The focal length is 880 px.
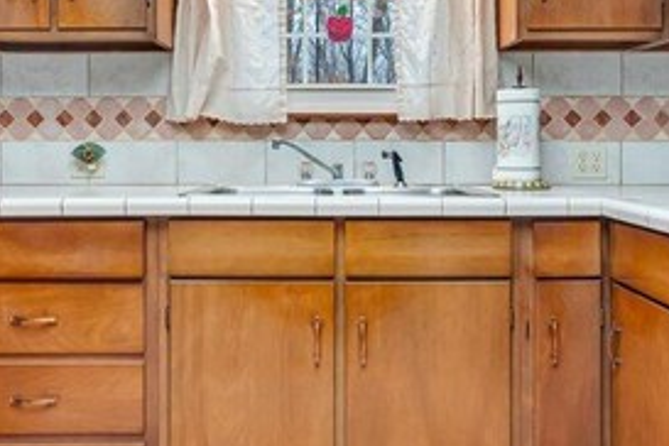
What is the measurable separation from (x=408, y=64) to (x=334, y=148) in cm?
35

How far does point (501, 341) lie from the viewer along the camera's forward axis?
223cm

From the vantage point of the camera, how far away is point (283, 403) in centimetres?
224

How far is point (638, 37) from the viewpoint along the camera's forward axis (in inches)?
98.2

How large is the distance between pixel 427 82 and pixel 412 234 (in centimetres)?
69

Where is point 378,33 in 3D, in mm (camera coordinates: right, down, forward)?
(141, -614, 2803)

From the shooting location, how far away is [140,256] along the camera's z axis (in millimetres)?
2213

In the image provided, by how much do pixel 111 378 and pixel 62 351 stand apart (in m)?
0.14

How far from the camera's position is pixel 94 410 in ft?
7.35

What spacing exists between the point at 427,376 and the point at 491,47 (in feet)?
3.44

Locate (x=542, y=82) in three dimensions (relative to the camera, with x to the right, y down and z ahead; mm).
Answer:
(660, -450, 2777)

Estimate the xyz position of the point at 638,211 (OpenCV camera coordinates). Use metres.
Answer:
(0.66, -0.03, 1.94)

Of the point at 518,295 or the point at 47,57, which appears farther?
the point at 47,57

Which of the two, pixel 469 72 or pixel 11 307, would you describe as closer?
pixel 11 307

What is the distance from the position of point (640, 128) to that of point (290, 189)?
3.69 ft

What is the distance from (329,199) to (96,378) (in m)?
0.73

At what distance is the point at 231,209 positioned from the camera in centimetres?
217

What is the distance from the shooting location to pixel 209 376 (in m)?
2.23

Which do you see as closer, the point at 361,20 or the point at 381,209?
the point at 381,209

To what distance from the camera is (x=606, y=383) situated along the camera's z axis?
7.28ft

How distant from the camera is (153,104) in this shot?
9.08 ft
